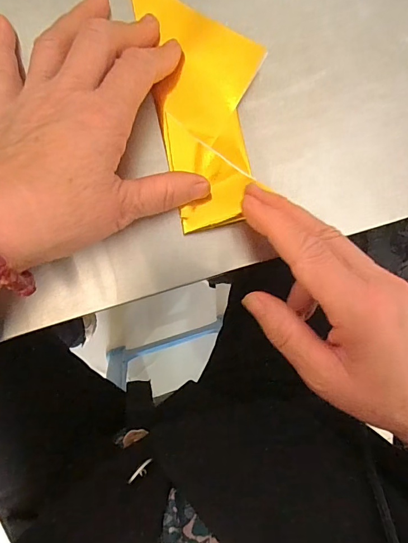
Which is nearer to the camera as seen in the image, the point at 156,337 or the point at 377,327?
the point at 377,327

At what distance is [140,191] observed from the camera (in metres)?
0.220

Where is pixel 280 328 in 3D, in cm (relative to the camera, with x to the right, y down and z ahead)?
(4.3, 3.2, 21.5)

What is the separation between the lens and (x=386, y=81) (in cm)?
26.0

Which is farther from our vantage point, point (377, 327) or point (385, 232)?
point (385, 232)

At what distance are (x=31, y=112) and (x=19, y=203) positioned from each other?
0.057 m

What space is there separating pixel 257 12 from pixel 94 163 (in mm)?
156

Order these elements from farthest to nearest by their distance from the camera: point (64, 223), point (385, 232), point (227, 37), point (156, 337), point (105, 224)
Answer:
1. point (156, 337)
2. point (385, 232)
3. point (227, 37)
4. point (105, 224)
5. point (64, 223)

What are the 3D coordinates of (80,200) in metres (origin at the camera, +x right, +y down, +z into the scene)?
(-0.061, -0.035, 0.191)

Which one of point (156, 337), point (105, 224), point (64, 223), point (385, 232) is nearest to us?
point (64, 223)

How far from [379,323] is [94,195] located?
15.6cm

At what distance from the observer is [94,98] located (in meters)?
0.202

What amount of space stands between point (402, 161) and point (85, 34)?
8.10 inches

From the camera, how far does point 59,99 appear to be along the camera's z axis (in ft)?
0.668

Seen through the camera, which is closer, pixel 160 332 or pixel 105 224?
pixel 105 224

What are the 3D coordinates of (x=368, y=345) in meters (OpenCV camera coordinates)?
(0.083, 0.038, 0.195)

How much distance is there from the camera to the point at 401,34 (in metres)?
0.262

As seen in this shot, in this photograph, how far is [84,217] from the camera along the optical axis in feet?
0.640

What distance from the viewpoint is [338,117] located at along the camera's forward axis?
0.256 meters

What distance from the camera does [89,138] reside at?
196 mm

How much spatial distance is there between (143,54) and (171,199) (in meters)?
0.078

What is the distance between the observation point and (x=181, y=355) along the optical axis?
98.0cm
